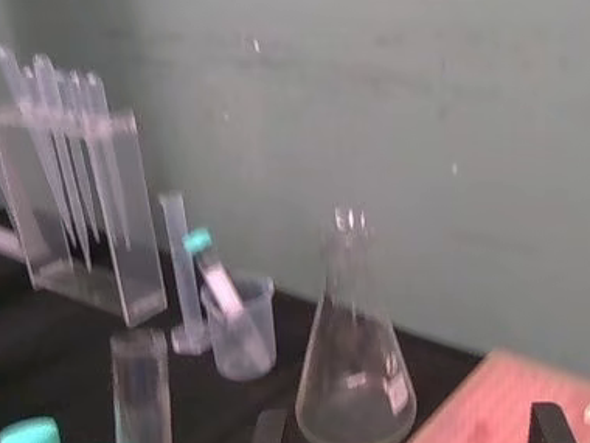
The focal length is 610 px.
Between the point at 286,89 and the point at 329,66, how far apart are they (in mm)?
94

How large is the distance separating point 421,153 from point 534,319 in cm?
26.1

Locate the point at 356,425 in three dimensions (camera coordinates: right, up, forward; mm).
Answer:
(41, -135, 405)

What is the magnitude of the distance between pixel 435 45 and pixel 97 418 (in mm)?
537

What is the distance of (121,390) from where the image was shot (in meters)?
0.220

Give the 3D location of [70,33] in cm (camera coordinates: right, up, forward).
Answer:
(-42.9, 36.4, 123.4)

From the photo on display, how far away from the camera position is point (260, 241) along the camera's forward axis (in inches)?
42.22

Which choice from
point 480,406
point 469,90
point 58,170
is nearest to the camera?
point 480,406

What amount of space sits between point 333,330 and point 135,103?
34.67 inches

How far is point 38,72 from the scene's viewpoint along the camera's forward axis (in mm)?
590

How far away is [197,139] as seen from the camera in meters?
1.088

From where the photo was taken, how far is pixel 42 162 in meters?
0.670

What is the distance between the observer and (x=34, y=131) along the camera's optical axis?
639 millimetres

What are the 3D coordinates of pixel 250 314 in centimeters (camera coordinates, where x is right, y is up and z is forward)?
(-3.3, -7.3, 48.7)

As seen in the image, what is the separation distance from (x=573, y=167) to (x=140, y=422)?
0.583 m

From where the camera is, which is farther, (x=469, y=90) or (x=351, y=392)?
(x=469, y=90)

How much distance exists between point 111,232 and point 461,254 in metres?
0.449

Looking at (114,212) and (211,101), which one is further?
(211,101)

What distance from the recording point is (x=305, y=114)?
902 millimetres

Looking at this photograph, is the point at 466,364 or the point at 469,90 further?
the point at 469,90

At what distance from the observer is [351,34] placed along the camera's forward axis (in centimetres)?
80.1

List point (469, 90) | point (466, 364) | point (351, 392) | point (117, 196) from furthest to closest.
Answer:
point (469, 90)
point (117, 196)
point (466, 364)
point (351, 392)

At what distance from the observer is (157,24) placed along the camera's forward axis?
105.6cm
